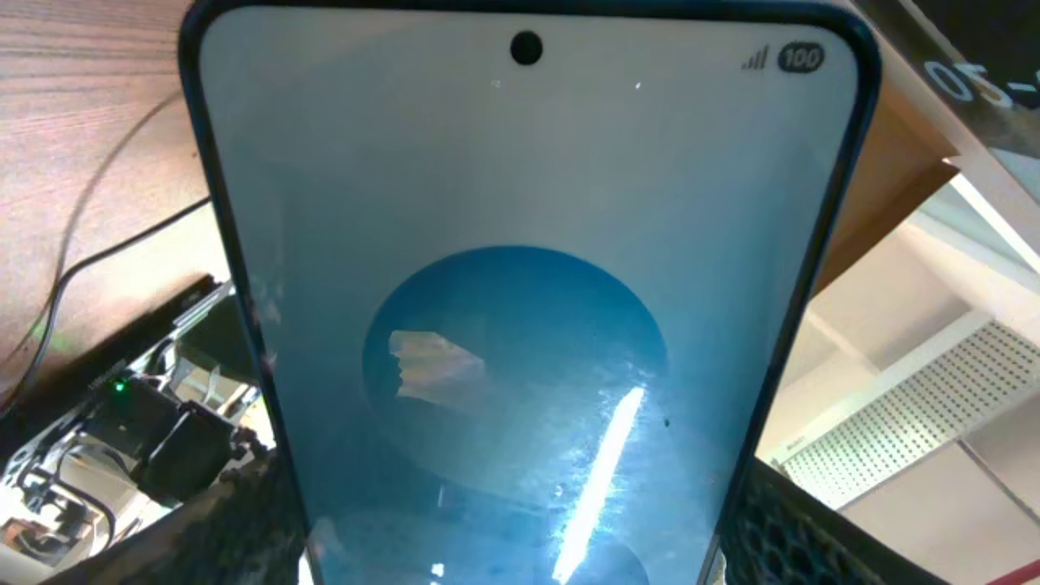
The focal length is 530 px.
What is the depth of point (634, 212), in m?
0.07
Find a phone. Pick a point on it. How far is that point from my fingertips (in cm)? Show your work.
Where the fingertips would meet: pixel (515, 480), depth ≈ 9.5 cm
Phone: pixel (528, 181), depth ≈ 6.3 cm
Ahead = object depth - fingertip depth = 6.3 - 9.5 = -3.2 cm
Right of the fingertips ≈ 0.2 cm
Down from the fingertips ≈ -4.7 cm
Distance = √(ahead² + right² + down²) = √((-3.2)² + 0.2² + (-4.7)²) = 5.7 cm
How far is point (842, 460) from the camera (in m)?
2.66
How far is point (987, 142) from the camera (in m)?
0.79
